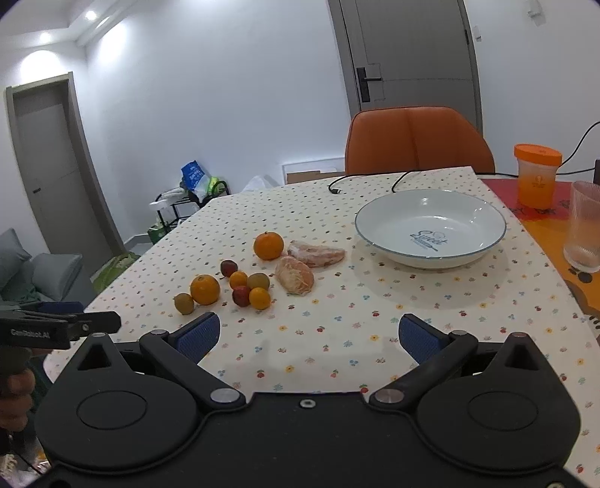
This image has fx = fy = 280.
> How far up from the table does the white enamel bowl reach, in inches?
It stands 1.5 in high.
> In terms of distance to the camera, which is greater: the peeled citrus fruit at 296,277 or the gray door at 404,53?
I'd go with the gray door.
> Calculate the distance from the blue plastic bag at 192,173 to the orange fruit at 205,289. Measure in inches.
That's roughly 72.7 in.
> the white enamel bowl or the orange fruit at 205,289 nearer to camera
Pretty sure it's the orange fruit.
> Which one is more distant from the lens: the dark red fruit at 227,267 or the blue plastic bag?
Looks like the blue plastic bag.
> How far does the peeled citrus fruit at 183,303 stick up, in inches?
It's 0.9 in tall.
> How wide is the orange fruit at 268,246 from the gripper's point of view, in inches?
Best guess: 1.7 in.
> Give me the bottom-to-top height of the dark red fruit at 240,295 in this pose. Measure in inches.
It stands 0.8 in high.
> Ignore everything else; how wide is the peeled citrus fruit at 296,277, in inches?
I'd estimate 1.5 in.
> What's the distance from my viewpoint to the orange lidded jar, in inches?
About 13.7 in from the camera.
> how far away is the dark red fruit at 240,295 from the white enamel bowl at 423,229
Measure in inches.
Best guess: 10.6 in.
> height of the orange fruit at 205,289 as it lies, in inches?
Its top is 1.3 in up.
